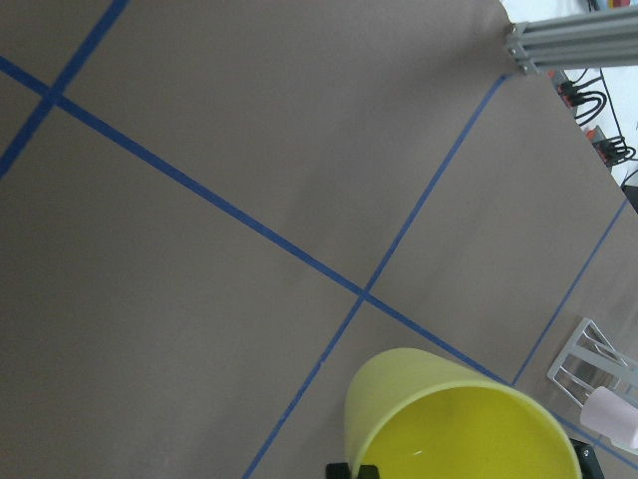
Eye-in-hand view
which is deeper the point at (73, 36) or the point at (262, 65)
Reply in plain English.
The point at (262, 65) sits farther back.
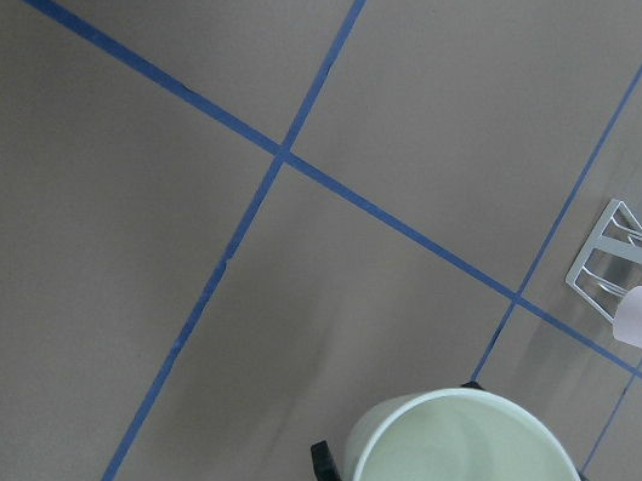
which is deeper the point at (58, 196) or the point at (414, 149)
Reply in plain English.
The point at (414, 149) sits farther back.
